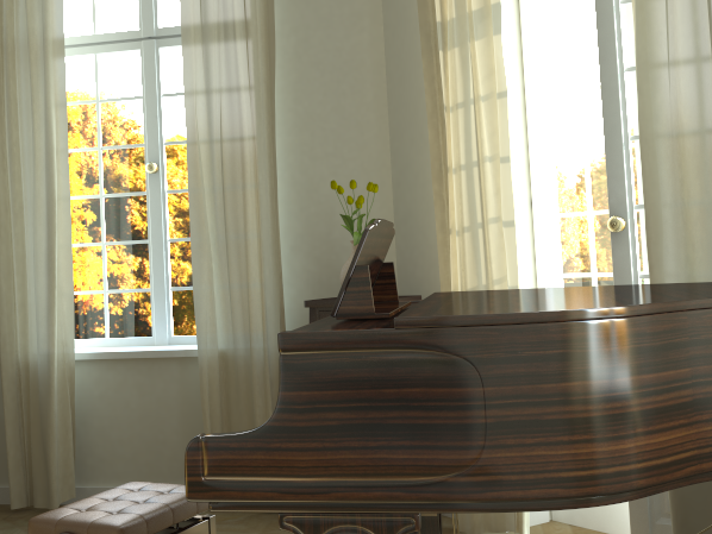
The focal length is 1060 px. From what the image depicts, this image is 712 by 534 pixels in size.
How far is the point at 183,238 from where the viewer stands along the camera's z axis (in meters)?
6.20

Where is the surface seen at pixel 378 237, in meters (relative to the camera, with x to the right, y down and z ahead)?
(0.06, -0.09, 3.19)

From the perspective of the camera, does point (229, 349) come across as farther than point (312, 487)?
Yes

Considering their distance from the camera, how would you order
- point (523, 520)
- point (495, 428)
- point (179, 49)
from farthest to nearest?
point (179, 49) > point (523, 520) > point (495, 428)

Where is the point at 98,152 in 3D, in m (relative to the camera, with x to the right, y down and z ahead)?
(-1.56, -0.69, 6.26)

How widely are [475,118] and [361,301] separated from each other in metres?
2.20

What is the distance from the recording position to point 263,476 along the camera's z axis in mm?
2551

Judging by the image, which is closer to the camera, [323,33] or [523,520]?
[523,520]

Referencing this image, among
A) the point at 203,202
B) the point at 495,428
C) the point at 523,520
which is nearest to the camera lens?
the point at 495,428

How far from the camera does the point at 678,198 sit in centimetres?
404

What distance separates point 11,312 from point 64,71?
1391 mm

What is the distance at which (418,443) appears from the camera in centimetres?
250

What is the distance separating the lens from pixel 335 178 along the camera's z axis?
5.75 meters

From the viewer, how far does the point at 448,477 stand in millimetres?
2494

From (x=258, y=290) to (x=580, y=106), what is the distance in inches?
74.8

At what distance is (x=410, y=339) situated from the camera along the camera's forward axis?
250 cm

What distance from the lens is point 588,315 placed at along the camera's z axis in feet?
8.26

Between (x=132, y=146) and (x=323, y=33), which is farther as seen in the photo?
(x=132, y=146)

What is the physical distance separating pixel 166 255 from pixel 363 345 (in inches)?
152

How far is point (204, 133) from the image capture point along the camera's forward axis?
5.75 metres

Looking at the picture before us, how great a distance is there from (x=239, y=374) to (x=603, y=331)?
133 inches

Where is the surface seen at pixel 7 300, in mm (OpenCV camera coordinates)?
(-1959, 192, 5821)

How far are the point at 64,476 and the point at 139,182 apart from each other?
1.75 m
